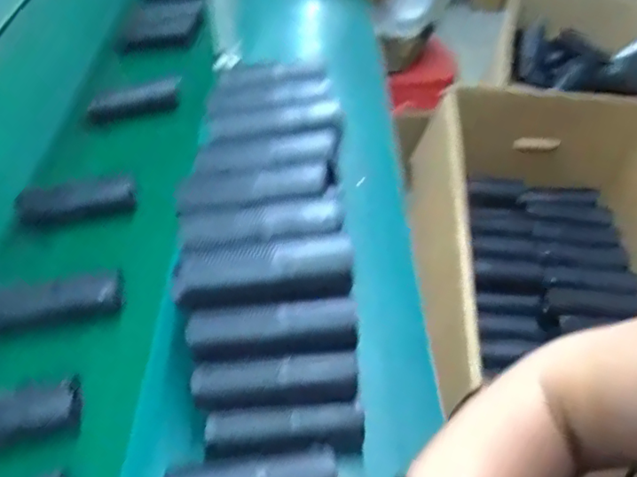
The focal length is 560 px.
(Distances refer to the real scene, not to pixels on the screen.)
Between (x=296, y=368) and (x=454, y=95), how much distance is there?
735 millimetres

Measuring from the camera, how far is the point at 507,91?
3.517 ft

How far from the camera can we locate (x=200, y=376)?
549 mm

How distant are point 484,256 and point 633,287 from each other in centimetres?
25.8

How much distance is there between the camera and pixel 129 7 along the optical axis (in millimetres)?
1477

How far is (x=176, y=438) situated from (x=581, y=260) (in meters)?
0.81

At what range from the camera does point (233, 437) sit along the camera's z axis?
1.858 ft

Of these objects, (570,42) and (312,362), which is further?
(570,42)

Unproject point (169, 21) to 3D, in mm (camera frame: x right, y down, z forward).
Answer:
(-386, -561, 1450)

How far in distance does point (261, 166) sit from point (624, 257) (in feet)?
2.48

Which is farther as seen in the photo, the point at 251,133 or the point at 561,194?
the point at 561,194

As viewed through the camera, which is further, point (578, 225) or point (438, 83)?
point (438, 83)

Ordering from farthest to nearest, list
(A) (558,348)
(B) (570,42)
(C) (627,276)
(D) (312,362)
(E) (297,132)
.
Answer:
(B) (570,42)
(C) (627,276)
(E) (297,132)
(D) (312,362)
(A) (558,348)

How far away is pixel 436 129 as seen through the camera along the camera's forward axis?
1.10 metres

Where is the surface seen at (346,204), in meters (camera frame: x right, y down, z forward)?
(0.043, -0.053, 0.868)

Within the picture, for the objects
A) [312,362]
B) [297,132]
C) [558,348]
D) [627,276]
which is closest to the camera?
[558,348]

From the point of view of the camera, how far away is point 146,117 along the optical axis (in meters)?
1.08

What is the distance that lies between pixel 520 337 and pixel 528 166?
446mm

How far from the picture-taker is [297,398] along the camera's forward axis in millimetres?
573

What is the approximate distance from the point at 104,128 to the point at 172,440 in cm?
72.0

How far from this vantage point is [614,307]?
96.8 cm

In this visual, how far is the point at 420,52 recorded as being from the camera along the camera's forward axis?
5.721 ft

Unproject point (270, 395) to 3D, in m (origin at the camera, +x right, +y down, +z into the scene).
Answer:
(-0.049, 0.158, 0.564)
